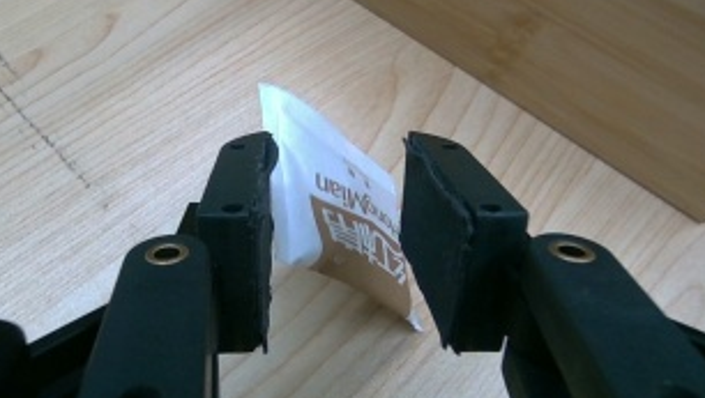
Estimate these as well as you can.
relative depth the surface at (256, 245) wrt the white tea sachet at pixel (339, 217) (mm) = -27
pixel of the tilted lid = No tilted lid in this image.
